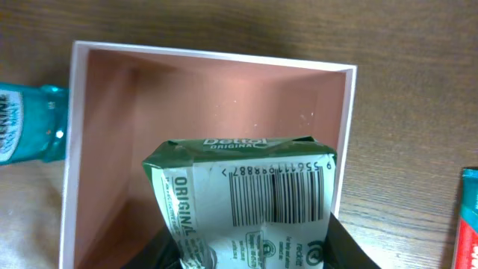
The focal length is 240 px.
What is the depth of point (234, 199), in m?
0.064
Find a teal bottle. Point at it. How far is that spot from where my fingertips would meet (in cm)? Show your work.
Where the fingertips would meet: pixel (236, 222), depth ≈ 9.5 cm
Teal bottle: pixel (33, 107), depth ≈ 20.6 cm
Forward = object depth - fingertip depth = 20.6 - 9.5 = 11.1 cm
Right of the fingertips ≈ -17.4 cm
Down from the fingertips ≈ -5.8 cm
Straight-line distance = √(forward² + right² + down²) = √(11.1² + (-17.4)² + (-5.8)²) = 21.4 cm
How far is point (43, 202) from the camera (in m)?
0.279
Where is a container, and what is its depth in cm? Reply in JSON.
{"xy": [154, 94], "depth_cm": 26.0}
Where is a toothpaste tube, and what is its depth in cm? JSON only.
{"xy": [465, 240], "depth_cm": 23.1}
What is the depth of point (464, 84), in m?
0.234
